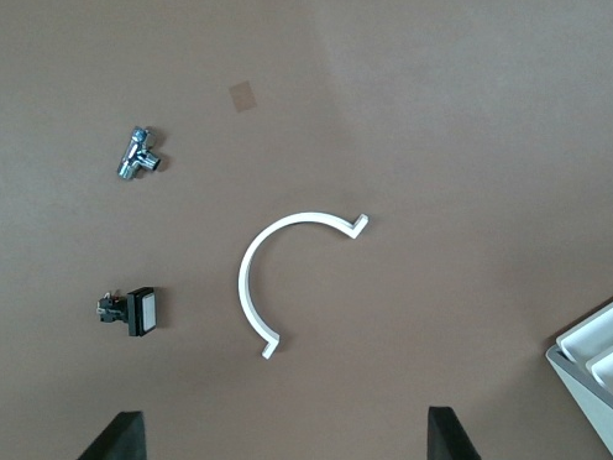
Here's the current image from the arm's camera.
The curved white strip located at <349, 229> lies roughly 37.8 cm from the fingertips.
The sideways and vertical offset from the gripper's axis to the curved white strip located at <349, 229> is 4.3 cm right and 3.9 cm up.
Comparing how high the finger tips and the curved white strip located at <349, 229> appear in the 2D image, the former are lower.
